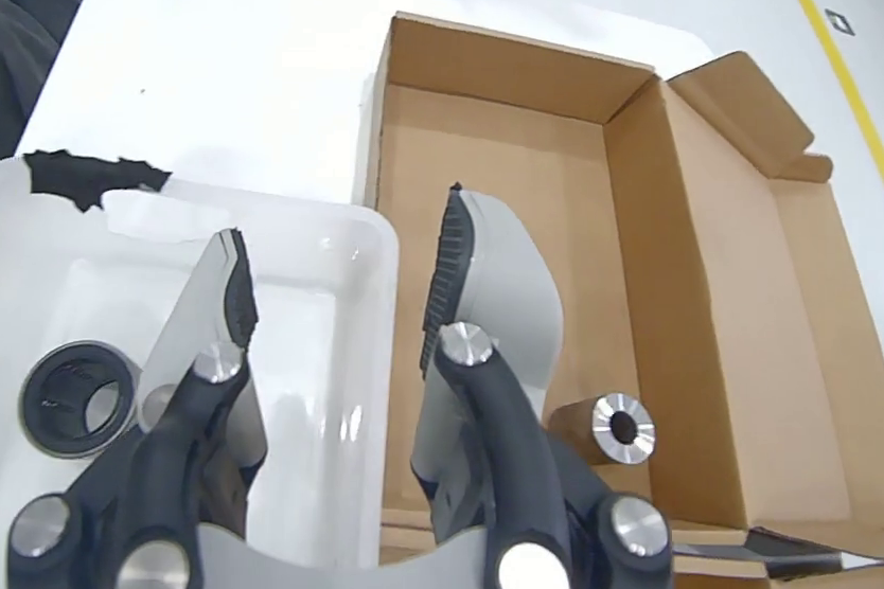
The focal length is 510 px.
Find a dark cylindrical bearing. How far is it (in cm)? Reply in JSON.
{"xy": [80, 391], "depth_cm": 24.3}
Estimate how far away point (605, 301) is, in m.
0.368
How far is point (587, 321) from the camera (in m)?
0.359
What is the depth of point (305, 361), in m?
0.317
